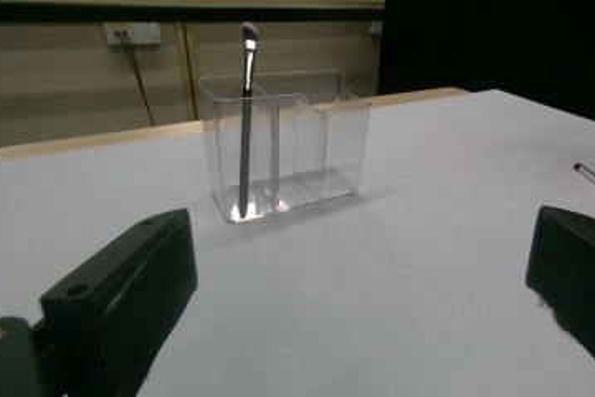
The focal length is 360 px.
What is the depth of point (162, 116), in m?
1.45
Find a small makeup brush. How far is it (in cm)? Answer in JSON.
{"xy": [248, 28], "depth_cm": 28.4}
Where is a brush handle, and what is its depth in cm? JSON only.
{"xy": [243, 182], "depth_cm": 27.5}
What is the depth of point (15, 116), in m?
1.18
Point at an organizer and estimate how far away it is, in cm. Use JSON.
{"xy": [309, 118], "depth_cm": 27.3}
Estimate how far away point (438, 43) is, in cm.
149.2
